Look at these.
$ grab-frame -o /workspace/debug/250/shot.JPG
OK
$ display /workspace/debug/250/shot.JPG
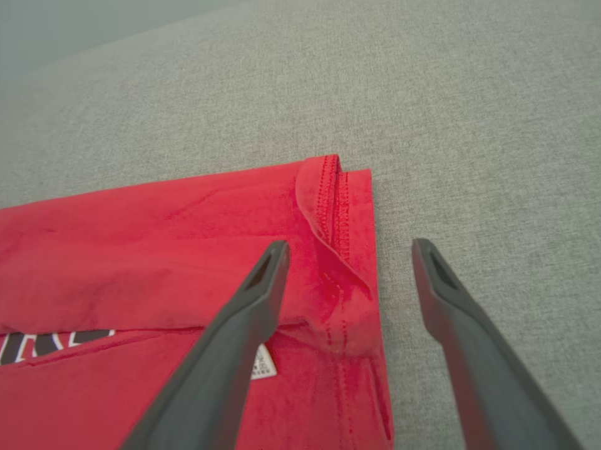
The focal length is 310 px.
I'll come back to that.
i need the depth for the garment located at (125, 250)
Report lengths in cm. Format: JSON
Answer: {"answer_cm": 18.5}
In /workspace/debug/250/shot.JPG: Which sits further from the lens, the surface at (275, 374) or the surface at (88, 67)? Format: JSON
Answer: {"answer": "surface at (88, 67)"}
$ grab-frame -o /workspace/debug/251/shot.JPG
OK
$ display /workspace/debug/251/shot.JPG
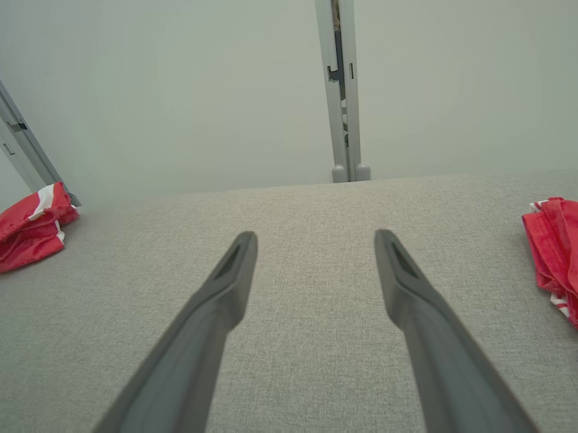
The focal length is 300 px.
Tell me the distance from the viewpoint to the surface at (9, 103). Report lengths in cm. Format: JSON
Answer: {"answer_cm": 92.4}
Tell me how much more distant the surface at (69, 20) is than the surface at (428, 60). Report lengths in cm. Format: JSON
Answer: {"answer_cm": 10.2}
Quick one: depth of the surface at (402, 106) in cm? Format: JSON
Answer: {"answer_cm": 73.1}
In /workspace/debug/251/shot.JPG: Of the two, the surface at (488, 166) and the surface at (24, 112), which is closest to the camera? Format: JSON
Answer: {"answer": "surface at (488, 166)"}
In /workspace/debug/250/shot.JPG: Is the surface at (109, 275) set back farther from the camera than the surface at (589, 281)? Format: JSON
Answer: {"answer": true}
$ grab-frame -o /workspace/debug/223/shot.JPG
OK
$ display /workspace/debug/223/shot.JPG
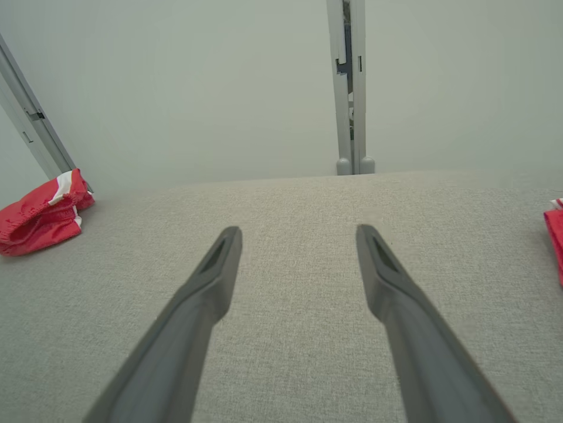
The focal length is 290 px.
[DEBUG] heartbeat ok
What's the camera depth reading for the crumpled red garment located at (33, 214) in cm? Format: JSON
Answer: {"answer_cm": 43.5}
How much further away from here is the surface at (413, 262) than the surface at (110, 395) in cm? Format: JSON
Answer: {"answer_cm": 24.0}
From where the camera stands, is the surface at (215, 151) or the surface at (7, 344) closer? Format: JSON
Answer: {"answer": "surface at (7, 344)"}
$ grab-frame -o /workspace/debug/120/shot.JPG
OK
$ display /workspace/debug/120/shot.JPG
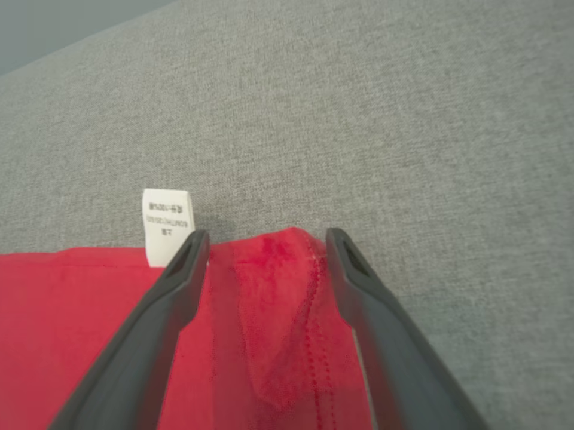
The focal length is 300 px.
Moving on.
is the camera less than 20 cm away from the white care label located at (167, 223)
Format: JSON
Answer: {"answer": true}
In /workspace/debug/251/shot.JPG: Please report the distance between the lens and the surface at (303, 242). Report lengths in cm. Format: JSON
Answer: {"answer_cm": 36.7}
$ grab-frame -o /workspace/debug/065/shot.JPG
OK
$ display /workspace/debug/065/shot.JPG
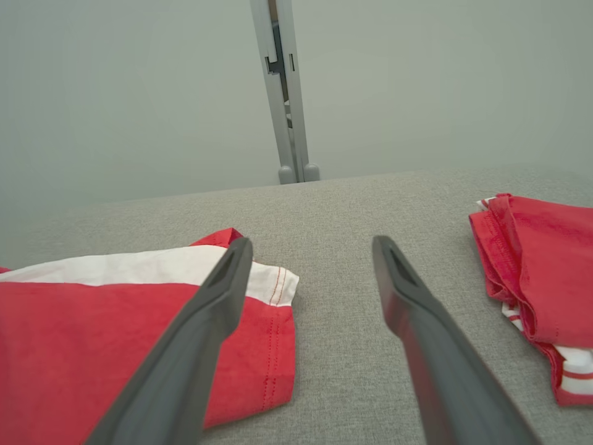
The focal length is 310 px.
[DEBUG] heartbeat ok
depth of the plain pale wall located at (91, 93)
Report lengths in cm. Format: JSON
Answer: {"answer_cm": 72.7}
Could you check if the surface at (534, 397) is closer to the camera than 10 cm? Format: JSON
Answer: {"answer": false}
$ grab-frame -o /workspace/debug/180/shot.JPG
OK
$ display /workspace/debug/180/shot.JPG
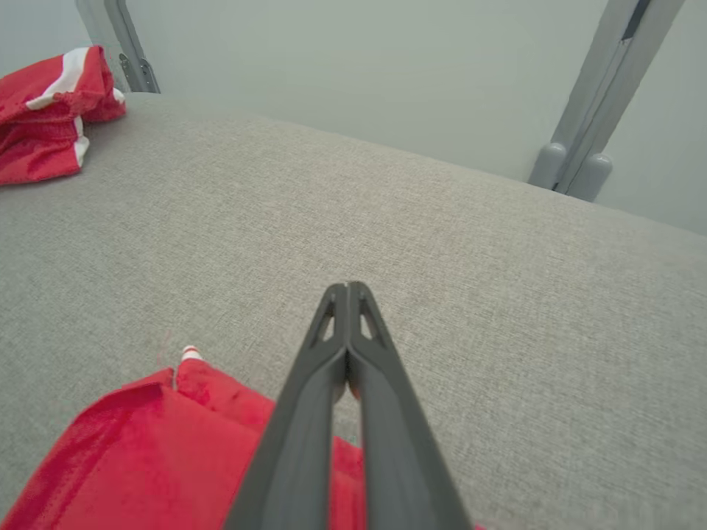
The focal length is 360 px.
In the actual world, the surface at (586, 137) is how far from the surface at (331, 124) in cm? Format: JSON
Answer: {"answer_cm": 46.6}
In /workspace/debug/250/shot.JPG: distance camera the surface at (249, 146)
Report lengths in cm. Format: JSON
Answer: {"answer_cm": 20.7}
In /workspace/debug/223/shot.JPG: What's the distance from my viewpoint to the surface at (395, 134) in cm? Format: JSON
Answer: {"answer_cm": 77.4}
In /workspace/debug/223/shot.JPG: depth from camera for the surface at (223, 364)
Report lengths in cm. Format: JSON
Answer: {"answer_cm": 24.6}
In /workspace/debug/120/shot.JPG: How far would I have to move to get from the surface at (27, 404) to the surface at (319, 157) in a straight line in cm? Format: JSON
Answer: {"answer_cm": 17.5}
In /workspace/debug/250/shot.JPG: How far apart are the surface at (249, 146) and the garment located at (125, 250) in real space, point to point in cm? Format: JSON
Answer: {"answer_cm": 9.5}
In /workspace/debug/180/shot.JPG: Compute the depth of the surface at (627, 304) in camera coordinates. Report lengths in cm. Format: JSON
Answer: {"answer_cm": 22.3}
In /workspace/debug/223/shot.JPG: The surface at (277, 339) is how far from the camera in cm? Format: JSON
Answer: {"answer_cm": 25.3}
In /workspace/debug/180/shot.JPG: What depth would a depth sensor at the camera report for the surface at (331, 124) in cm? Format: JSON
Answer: {"answer_cm": 77.4}
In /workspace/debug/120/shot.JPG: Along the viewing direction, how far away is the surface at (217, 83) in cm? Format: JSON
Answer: {"answer_cm": 15.9}
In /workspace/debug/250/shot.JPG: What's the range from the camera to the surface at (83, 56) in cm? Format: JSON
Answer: {"answer_cm": 38.0}
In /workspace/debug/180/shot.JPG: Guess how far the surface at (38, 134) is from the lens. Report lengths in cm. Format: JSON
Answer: {"answer_cm": 30.2}
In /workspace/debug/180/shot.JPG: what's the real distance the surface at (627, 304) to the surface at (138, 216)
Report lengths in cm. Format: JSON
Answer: {"answer_cm": 33.8}
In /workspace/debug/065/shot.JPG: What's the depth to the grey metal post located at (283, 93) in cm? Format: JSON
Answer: {"answer_cm": 72.4}
